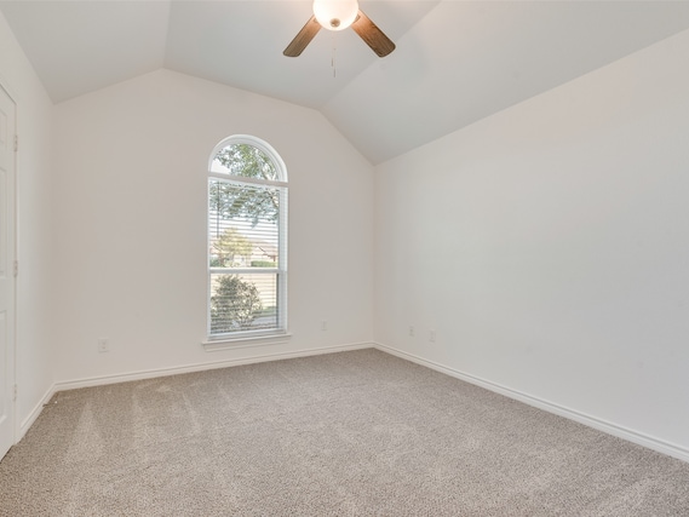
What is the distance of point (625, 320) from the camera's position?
93.3 inches

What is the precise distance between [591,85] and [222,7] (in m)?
2.65

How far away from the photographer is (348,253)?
14.6ft

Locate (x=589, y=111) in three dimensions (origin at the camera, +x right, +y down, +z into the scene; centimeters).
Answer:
(168, -101, 254)

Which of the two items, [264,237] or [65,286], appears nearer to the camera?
[65,286]

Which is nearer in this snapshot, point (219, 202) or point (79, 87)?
point (79, 87)

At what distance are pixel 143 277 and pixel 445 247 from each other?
293 cm

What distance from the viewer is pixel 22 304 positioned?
2.18 meters

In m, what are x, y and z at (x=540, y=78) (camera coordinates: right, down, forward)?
(1.45, -1.34, 2.72)

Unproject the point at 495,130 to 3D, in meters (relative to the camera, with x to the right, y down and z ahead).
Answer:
(1.31, -1.12, 3.18)

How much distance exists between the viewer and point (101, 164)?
3.08 meters

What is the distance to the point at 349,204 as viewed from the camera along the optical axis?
448cm

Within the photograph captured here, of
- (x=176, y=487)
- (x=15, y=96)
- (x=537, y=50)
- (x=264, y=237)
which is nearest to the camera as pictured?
(x=176, y=487)

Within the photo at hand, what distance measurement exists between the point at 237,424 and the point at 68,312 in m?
1.84

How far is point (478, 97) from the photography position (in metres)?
3.10

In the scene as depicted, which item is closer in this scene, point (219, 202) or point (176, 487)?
point (176, 487)

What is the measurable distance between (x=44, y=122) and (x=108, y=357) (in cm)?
199

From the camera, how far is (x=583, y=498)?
5.72 ft

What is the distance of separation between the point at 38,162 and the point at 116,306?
1.31 m

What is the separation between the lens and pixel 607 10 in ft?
7.13

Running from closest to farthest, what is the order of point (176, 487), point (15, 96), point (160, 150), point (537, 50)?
point (176, 487) < point (15, 96) < point (537, 50) < point (160, 150)

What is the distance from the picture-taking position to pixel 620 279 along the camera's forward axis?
7.83 feet

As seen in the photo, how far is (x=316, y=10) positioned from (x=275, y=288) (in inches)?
110
